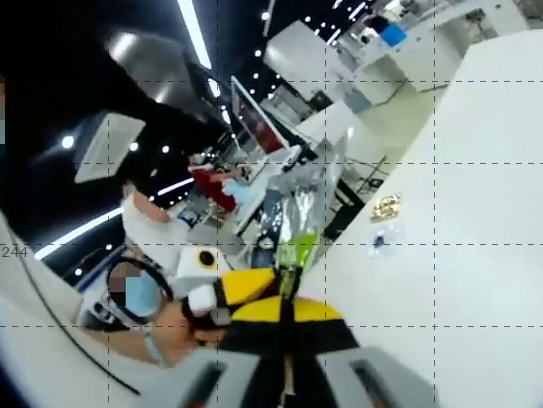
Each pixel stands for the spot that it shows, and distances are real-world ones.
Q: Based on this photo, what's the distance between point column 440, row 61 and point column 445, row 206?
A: 2.46 meters
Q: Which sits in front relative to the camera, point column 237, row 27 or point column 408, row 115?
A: point column 408, row 115
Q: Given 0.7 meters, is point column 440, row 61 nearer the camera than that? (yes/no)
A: no
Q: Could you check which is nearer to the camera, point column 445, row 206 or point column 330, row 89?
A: point column 445, row 206
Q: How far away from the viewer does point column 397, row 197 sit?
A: 0.36 meters
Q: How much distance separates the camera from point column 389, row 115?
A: 2.43 meters
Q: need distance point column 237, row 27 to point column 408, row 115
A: 3.04 meters
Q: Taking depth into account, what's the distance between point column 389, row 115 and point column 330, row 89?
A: 1.81 meters
